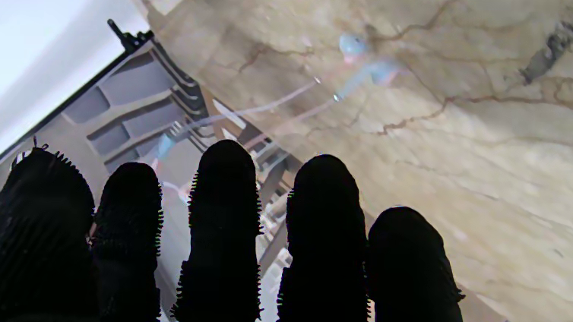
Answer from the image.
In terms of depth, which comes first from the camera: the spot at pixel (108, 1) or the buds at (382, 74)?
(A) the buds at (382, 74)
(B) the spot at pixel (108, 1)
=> (A)
